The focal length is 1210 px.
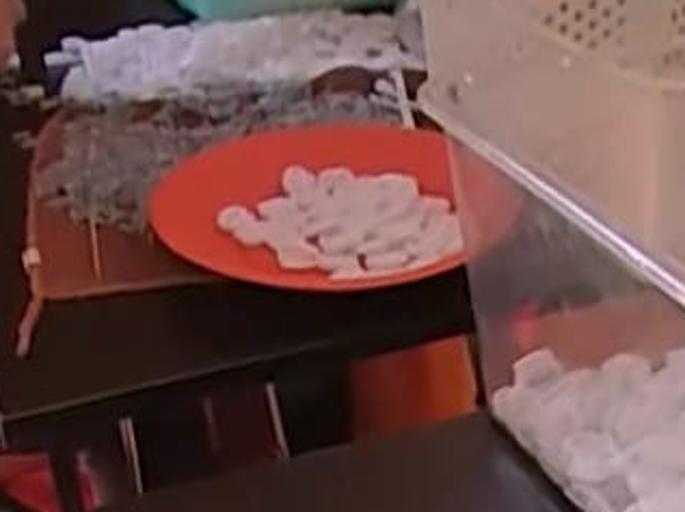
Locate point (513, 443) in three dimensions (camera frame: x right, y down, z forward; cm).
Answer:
(7.2, 7.9, 50.3)

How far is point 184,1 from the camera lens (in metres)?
1.281

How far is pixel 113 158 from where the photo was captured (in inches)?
31.35

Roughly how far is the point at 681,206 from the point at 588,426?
17.0 cm

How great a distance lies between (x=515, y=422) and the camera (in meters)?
0.494

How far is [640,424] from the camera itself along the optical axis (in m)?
0.482

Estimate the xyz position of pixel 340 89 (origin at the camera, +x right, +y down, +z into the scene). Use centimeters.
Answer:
(-0.1, -12.4, 91.3)

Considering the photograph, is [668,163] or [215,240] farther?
[215,240]

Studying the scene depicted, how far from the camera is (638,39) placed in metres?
0.910

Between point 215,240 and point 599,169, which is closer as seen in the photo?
point 599,169

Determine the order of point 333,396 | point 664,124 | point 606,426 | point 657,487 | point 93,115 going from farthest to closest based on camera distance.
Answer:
point 93,115
point 333,396
point 664,124
point 606,426
point 657,487

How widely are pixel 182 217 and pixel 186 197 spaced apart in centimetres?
1.8

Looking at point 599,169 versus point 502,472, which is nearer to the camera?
point 502,472

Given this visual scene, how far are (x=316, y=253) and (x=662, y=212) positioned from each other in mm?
180

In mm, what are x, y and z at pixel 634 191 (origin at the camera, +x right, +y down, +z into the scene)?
(148, -33, 610)

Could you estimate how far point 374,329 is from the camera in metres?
0.602

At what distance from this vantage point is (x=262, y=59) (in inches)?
40.42

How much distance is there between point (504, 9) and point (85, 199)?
1.119 ft

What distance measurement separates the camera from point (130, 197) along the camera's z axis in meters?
0.771

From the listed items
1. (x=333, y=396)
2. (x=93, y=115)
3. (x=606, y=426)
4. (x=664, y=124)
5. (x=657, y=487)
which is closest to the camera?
(x=657, y=487)

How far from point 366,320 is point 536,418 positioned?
0.133 metres

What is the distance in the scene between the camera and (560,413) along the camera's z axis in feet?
1.611

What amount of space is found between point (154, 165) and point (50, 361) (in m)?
0.163
